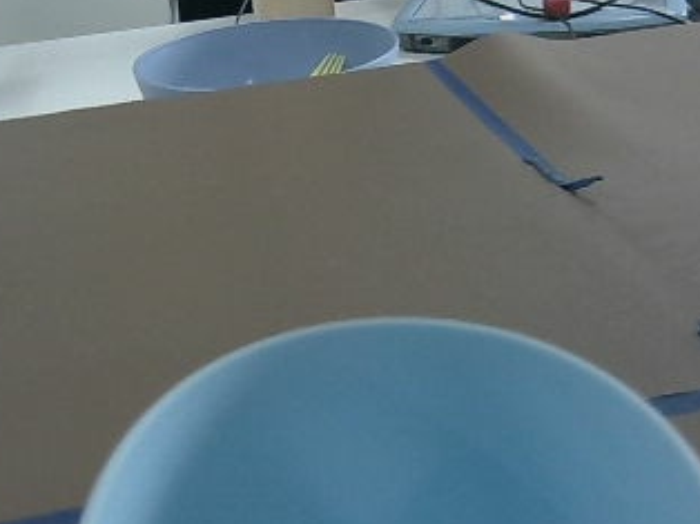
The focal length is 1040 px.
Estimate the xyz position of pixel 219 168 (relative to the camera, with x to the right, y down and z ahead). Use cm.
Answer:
(-6.8, -4.9, 53.4)

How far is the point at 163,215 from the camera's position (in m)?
0.483

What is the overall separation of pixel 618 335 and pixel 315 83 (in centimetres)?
34.3

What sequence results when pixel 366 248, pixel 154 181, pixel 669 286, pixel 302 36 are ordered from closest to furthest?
pixel 669 286, pixel 366 248, pixel 154 181, pixel 302 36

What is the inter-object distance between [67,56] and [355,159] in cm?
76.2

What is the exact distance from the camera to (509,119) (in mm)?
562

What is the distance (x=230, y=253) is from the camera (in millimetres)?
443

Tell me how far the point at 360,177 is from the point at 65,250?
0.144 m

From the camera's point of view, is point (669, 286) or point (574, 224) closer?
point (669, 286)

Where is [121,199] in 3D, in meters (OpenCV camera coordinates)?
(-0.112, -0.031, 0.505)

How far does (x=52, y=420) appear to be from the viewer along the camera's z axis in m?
0.340

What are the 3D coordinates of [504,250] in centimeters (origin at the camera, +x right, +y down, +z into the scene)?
(6.3, -0.5, 42.1)

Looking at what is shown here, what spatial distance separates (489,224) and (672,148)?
0.395ft

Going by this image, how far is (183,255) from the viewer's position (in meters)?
0.444

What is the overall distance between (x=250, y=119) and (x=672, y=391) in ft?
1.110

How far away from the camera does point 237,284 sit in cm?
41.5

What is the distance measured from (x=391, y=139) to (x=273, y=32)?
326mm

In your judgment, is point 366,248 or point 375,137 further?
point 375,137

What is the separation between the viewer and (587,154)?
0.507m

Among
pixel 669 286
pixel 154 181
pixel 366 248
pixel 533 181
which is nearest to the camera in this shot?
pixel 669 286

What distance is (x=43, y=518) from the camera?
0.973ft

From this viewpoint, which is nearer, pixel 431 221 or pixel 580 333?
pixel 580 333

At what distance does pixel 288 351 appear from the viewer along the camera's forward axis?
0.643 ft
